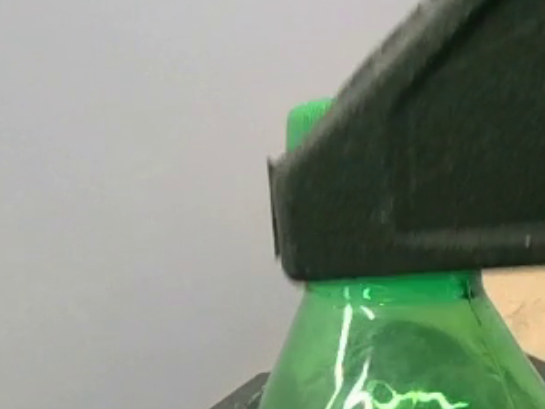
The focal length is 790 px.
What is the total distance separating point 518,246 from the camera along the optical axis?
0.079 meters

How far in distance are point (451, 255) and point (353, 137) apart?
1.6 centimetres

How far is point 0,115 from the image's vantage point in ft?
2.138

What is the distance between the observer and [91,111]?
686 millimetres

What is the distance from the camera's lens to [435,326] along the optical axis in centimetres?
10.2

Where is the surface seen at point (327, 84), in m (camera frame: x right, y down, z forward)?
(0.058, -0.119, 0.804)

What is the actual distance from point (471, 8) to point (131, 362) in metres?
0.725

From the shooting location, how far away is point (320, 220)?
8.7cm

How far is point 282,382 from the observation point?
110 millimetres

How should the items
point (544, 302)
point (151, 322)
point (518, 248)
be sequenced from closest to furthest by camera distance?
point (518, 248) < point (151, 322) < point (544, 302)

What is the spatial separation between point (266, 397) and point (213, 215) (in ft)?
2.188

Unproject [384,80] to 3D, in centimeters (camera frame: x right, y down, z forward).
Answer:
(1.2, -1.3, 8.3)

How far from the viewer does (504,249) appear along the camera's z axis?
0.080 meters

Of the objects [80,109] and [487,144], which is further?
[80,109]

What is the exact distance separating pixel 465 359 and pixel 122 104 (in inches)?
24.40

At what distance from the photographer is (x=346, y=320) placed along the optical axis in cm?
10.5

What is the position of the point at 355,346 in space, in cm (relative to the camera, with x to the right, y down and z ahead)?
(1.1, 1.9, 10.3)

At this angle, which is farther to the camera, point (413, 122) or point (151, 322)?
point (151, 322)

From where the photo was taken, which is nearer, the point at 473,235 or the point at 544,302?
the point at 473,235

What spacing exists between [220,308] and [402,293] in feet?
2.354

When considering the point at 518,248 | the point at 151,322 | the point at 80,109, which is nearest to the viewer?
the point at 518,248

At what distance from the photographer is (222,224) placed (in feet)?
2.580
